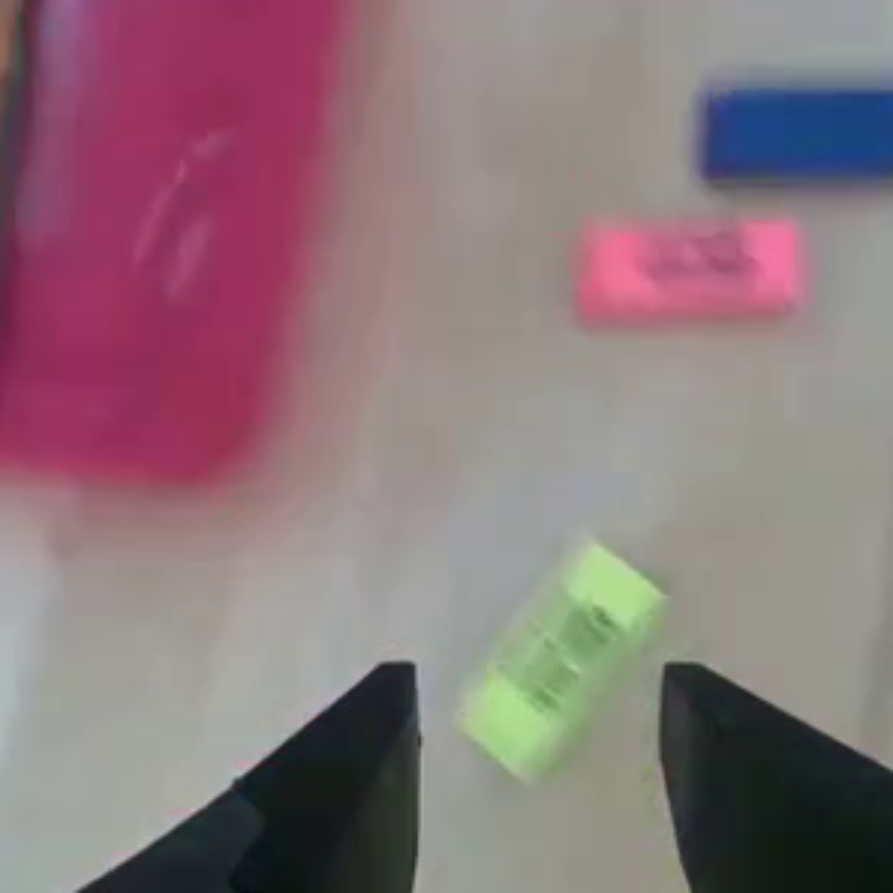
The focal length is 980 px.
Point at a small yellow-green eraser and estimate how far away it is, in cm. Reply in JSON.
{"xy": [563, 659], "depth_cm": 20.3}
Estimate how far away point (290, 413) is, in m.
0.23
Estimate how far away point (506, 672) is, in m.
0.20
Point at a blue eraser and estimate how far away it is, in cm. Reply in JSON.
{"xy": [816, 130], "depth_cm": 21.3}
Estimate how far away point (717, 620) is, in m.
0.20
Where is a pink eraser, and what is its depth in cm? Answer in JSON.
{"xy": [690, 269], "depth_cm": 21.4}
